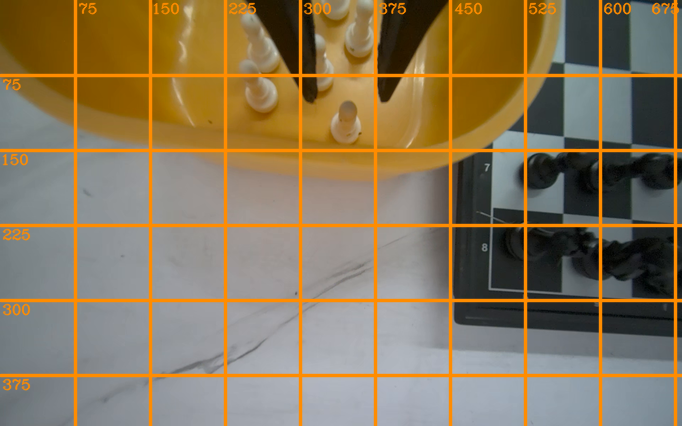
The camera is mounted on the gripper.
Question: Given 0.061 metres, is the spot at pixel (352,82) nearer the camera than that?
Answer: No

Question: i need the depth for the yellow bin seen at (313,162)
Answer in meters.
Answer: 0.062 metres

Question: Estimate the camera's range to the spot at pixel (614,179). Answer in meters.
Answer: 0.107 metres

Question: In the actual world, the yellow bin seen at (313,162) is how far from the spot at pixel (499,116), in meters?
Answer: 0.053 metres

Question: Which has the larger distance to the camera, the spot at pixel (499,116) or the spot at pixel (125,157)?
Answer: The spot at pixel (125,157)

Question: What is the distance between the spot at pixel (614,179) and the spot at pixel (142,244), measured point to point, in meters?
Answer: 0.226 metres

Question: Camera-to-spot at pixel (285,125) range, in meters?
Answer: 0.124 metres

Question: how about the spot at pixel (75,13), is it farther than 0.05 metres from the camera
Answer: Yes

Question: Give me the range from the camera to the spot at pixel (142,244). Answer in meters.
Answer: 0.120 metres

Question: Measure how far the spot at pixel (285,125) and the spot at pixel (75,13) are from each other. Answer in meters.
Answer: 0.076 metres

